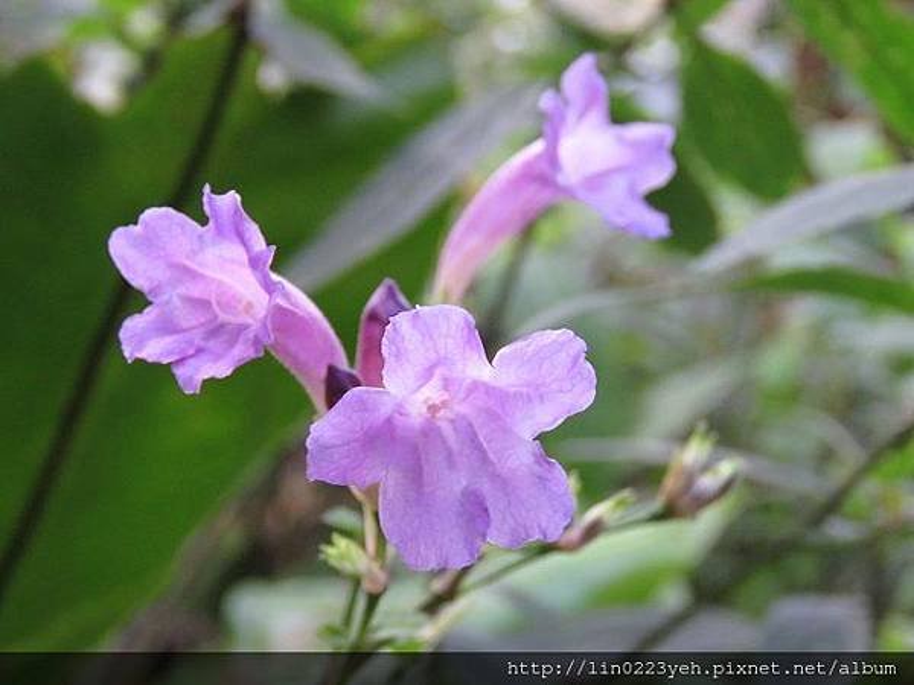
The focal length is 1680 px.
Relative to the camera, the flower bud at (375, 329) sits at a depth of 19cm.
